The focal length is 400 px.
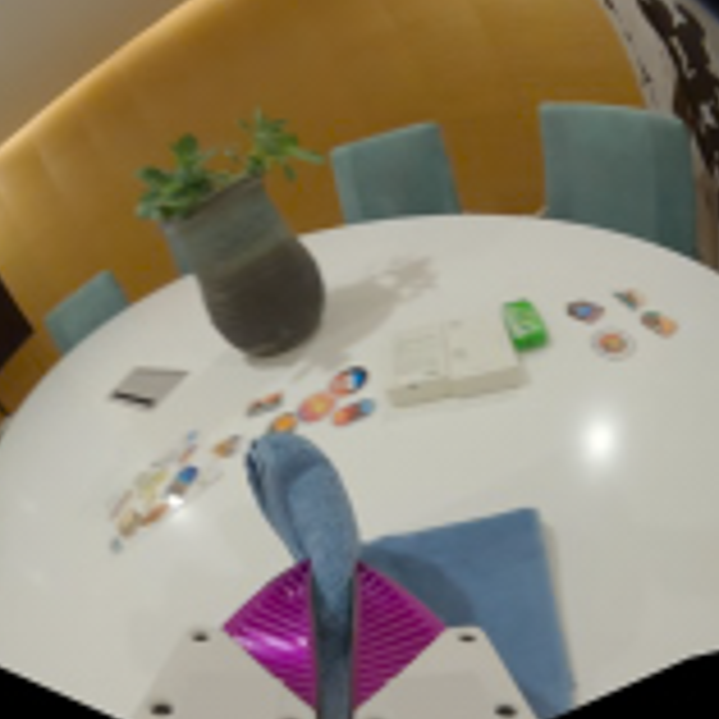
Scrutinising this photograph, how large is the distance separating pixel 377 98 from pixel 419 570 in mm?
2805

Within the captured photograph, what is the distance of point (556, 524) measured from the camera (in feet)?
0.914

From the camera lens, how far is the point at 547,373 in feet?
1.374

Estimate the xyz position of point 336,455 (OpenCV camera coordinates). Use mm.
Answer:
(-25, 106, 435)

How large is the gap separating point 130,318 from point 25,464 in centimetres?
83.5

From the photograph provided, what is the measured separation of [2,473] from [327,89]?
2875 mm

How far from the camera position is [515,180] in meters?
2.225

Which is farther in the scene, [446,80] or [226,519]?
[446,80]

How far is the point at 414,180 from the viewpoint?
134.7 cm

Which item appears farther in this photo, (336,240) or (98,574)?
(336,240)

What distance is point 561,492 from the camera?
30.1cm

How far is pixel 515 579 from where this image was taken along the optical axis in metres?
0.236

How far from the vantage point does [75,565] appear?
1.394ft

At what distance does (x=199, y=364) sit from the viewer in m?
0.787

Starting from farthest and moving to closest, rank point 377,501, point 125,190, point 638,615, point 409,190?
1. point 125,190
2. point 409,190
3. point 377,501
4. point 638,615

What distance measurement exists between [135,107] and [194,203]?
3.167 metres

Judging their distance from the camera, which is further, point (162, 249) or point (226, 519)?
point (162, 249)

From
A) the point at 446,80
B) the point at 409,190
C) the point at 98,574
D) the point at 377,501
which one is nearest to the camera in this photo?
the point at 377,501

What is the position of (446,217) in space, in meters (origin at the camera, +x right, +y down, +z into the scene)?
(0.220, -0.361, 0.953)

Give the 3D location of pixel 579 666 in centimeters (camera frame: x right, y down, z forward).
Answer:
(15.8, 20.0, 17.8)

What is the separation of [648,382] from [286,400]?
1.533ft

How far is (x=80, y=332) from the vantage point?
5.774 feet

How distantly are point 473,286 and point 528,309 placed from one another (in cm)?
15.0
